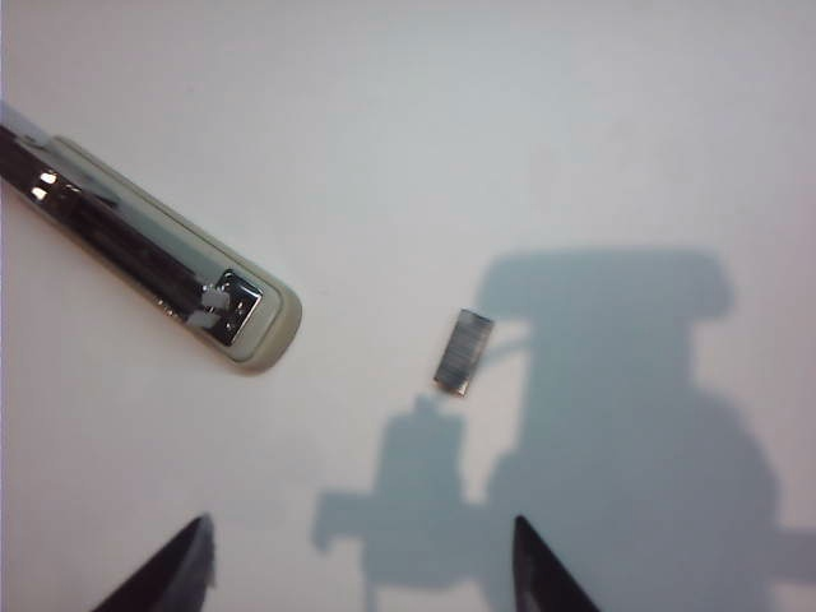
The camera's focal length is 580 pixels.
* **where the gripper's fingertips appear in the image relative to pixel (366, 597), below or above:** above
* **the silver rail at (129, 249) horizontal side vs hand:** left
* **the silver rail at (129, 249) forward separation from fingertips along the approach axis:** 0.141 m
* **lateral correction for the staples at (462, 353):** right
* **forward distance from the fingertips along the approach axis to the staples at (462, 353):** 0.113 m
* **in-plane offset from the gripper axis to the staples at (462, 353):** 0.024 m to the right; 0.047 m down
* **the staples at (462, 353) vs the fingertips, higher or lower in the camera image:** higher
